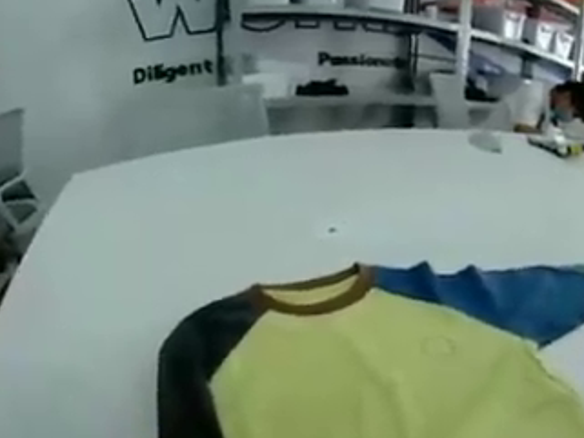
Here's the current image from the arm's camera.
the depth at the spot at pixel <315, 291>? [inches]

9.1

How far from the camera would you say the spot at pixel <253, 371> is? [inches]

7.8

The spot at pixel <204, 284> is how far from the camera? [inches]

10.9

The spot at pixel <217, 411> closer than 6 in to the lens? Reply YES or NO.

NO

